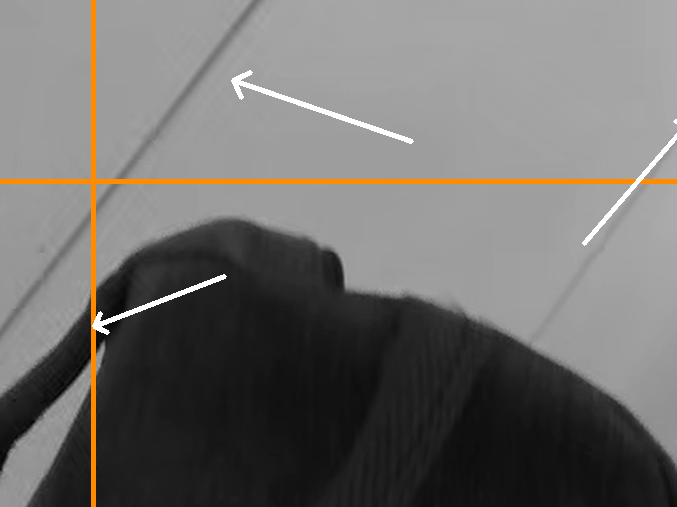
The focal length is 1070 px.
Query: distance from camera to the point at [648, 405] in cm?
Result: 88.4
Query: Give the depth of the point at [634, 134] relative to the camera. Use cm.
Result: 69.3
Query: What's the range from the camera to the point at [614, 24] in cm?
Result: 62.9
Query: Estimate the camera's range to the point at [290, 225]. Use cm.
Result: 53.2
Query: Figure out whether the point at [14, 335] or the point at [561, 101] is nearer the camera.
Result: point at [14, 335]
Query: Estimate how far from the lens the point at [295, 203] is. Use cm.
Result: 52.8
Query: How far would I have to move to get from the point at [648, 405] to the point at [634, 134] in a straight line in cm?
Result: 28.7
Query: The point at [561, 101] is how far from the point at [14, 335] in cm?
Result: 34.1
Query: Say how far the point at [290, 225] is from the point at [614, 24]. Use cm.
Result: 24.4
